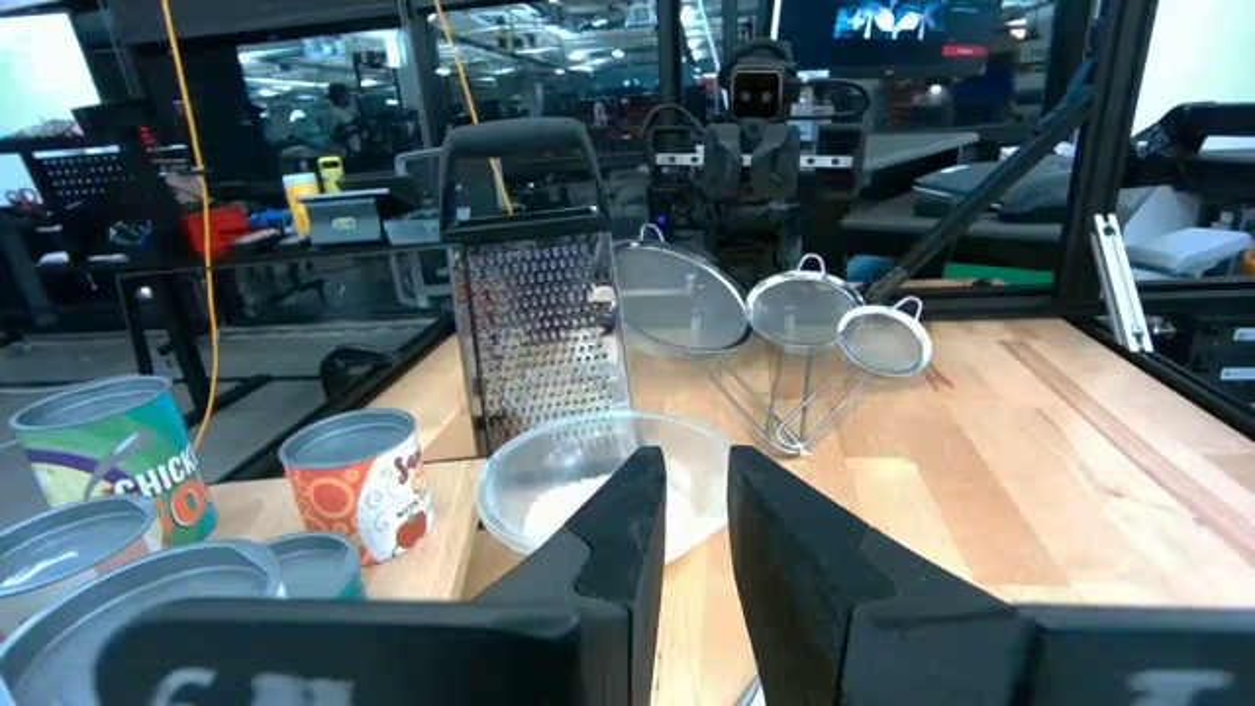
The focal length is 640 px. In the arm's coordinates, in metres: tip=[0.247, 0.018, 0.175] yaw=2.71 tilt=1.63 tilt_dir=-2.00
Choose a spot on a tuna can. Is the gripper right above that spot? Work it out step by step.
Tuna can: pixel (216, 569)
Spot straight below the gripper: below the image
Gap right in the image ≈ -0.141 m
Gap up in the image ≈ 0.065 m
Image right, in the arm's axes = (cos(yaw), sin(yaw)) = (cos(2.71), sin(2.71)) = (-0.908, 0.418)
Image up, in the arm's axes = (-sin(yaw), cos(yaw)) = (-0.418, -0.908)
Move = gap right · image right + gap up · image up = -0.141 · (-0.908, 0.418) + 0.065 · (-0.418, -0.908) = (0.101, -0.118) m
New position = tip + move = (0.247, 0.018) + (0.101, -0.118) = (0.348, -0.100) m
Distance to move = √(0.101² + (-0.118)²) = 0.155 m
Lined up (within 0.02 m)? 0.155 ≥ 0.02, so no
